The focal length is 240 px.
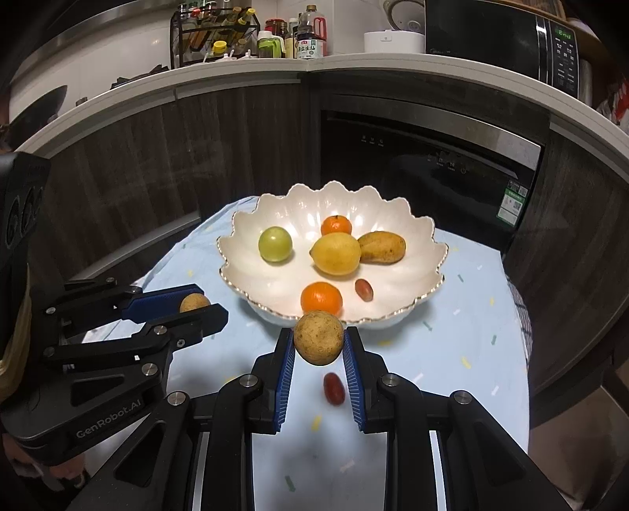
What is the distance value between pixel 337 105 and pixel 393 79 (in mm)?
198

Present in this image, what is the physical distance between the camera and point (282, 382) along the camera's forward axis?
82 mm

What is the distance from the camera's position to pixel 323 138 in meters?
0.66

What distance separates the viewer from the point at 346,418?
0.19 metres

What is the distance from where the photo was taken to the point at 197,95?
406mm

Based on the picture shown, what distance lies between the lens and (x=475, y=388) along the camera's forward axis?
0.19m

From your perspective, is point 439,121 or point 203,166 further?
point 203,166

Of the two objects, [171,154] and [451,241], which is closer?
[451,241]

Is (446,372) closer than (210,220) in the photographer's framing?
Yes

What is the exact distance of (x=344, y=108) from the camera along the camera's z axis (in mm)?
541

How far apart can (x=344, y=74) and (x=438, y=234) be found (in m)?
0.48

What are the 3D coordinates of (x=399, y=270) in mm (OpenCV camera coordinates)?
(111, 0, 319)

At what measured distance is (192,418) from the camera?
0.202 ft

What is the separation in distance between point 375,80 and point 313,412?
2.093ft

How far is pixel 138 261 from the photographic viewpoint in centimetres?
52.7

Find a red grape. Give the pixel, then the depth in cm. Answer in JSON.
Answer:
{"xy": [333, 388], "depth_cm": 20.1}

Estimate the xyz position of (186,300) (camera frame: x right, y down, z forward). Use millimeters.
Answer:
(-82, 19, 134)

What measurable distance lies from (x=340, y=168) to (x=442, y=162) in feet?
1.05
